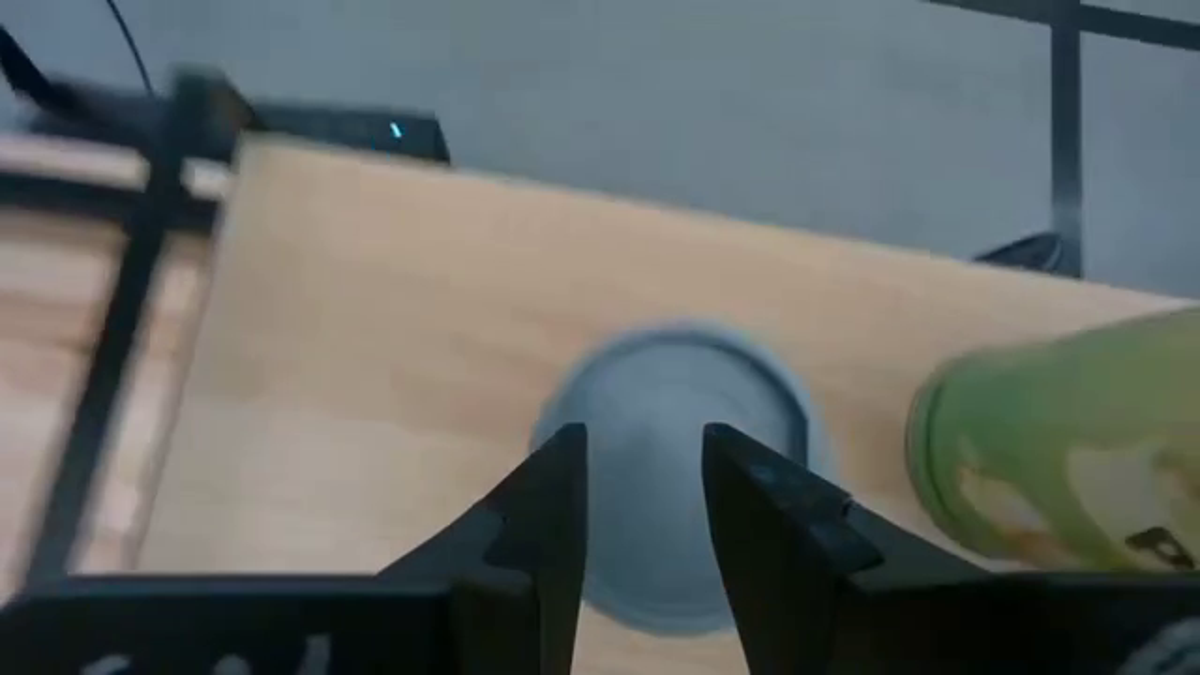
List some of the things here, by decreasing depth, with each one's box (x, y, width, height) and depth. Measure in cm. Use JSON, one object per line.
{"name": "black electronic device", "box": [0, 26, 450, 137], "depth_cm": 71.2}
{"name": "green cylindrical canister", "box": [908, 309, 292, 261], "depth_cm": 13.0}

